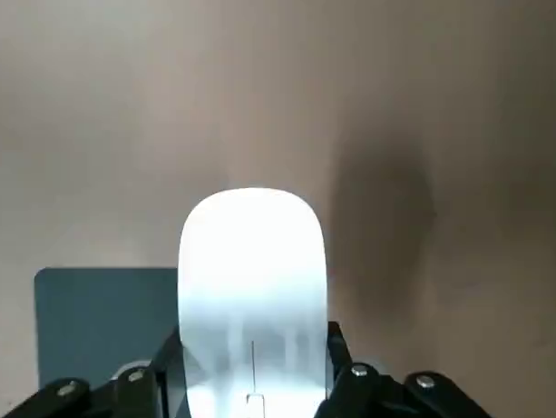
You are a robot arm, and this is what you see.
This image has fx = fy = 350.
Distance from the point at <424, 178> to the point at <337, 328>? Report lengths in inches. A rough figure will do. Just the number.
5
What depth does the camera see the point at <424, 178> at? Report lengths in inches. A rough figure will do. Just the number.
9
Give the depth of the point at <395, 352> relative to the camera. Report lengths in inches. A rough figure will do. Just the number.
9
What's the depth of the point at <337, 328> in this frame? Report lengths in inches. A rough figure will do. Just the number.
5
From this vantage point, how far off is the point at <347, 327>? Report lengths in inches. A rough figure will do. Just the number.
9
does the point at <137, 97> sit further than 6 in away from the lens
Yes
